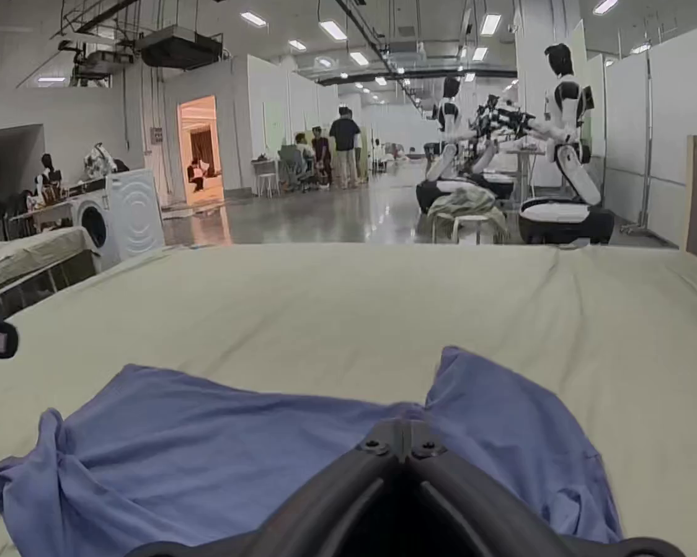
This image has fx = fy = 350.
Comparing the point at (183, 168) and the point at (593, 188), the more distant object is the point at (183, 168).
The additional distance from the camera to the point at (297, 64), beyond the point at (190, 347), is 7.25 metres.
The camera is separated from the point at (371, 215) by 4.33 metres.
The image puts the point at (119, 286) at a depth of 0.93 metres.
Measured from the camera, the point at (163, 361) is 0.52 metres away.
